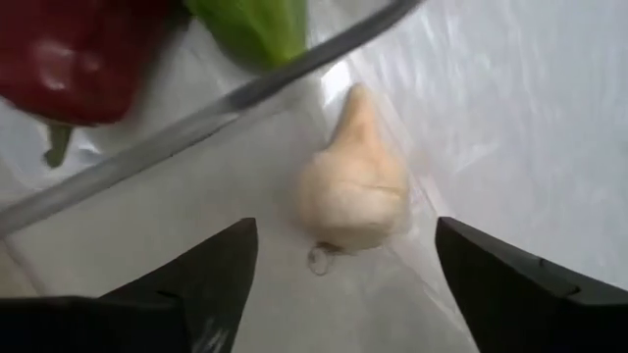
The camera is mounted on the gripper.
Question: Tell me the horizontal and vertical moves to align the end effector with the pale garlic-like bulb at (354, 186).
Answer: 0.6 centimeters right, 0.4 centimeters up.

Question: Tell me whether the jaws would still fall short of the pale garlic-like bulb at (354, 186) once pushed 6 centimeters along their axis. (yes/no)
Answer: No.

